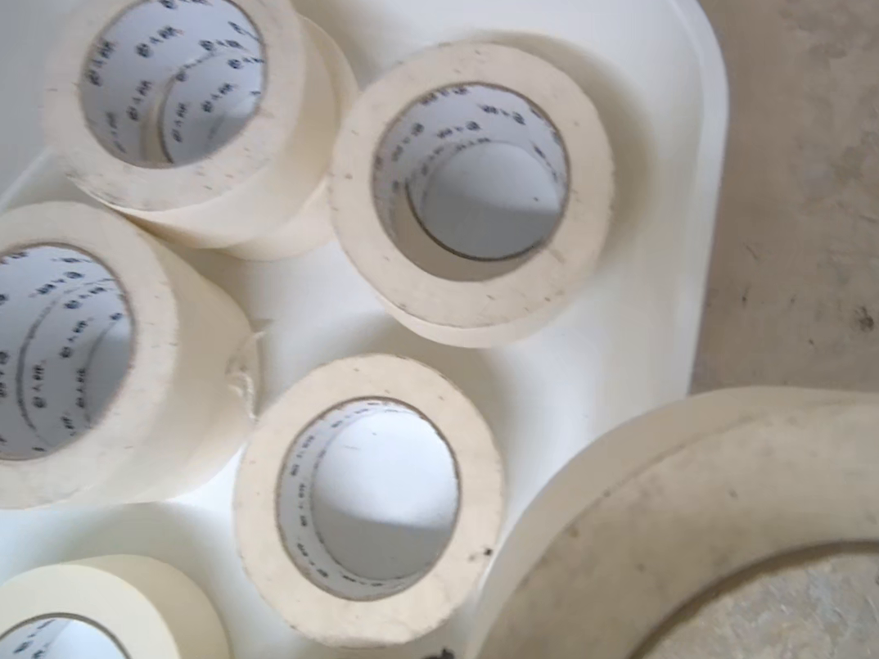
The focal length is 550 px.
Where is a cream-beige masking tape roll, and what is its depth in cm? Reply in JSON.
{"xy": [76, 361], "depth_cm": 28.1}
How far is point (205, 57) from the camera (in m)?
0.277
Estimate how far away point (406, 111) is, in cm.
22.9
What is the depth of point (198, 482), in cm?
27.1
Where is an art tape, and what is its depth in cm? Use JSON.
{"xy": [365, 542], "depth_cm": 27.0}
